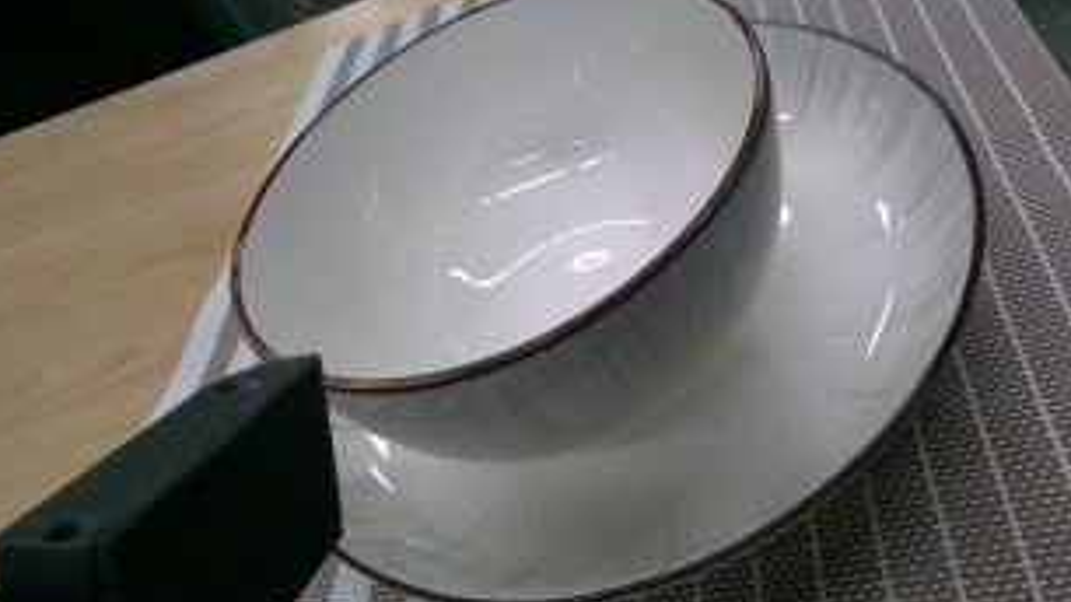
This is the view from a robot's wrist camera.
**Out of the plate and the bowl, which is closer in?**
the plate

**Any idea how wide the bowl is?**
0.104 m

